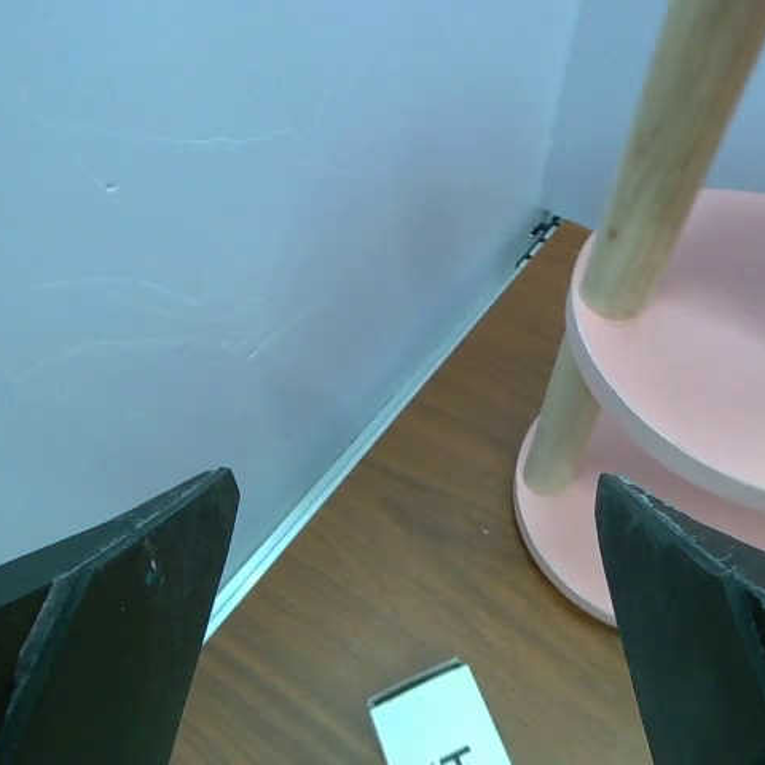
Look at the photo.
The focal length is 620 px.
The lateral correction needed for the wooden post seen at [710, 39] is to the right.
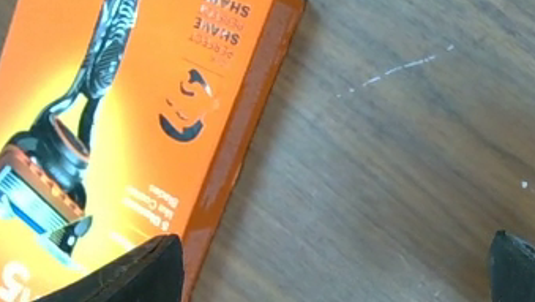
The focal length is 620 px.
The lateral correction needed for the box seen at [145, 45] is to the left.
